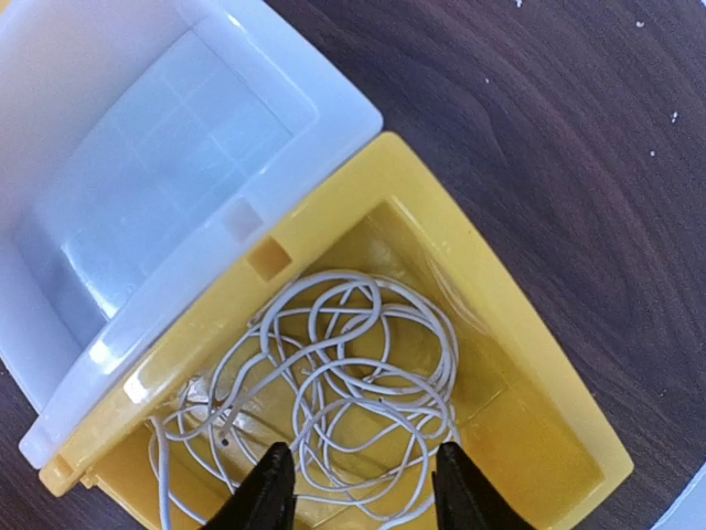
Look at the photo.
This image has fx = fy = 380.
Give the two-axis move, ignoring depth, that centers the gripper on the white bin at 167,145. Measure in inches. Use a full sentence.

Aiming the tool tip at the white bin at 167,145 without moving forward requires 3.3 inches to the left and 3.0 inches up.

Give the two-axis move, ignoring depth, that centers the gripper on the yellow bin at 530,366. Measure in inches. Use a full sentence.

Aiming the tool tip at the yellow bin at 530,366 without moving forward requires 1.4 inches to the right and 1.4 inches up.

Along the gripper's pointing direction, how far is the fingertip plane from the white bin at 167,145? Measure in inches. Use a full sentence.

To be level with the white bin at 167,145, the gripper must still advance 3.5 inches.

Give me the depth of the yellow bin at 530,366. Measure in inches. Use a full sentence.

The yellow bin at 530,366 has a depth from the camera of 3.0 inches.

